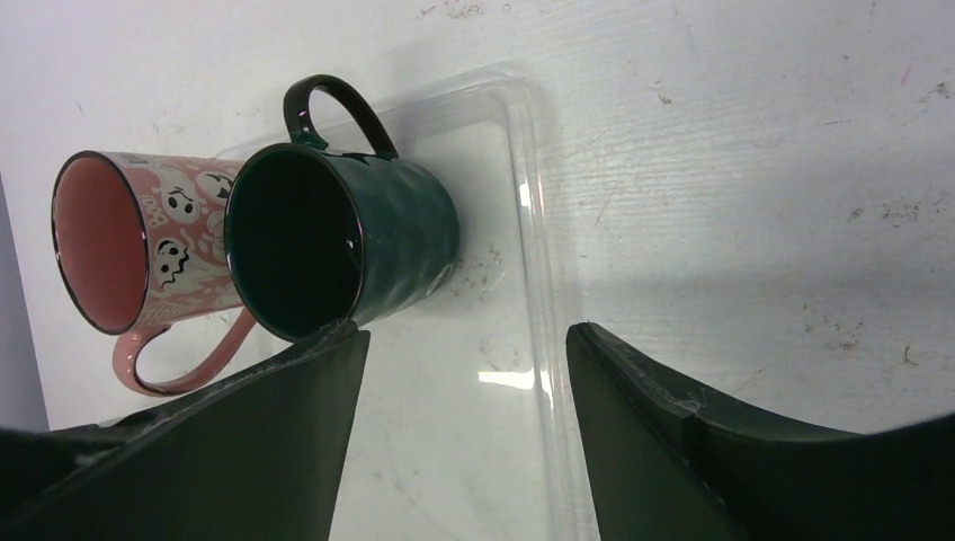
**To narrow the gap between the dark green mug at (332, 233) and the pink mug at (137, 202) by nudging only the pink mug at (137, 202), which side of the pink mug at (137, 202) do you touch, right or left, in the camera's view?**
Left.

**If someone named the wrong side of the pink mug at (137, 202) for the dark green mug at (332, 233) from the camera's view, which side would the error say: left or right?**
Left.

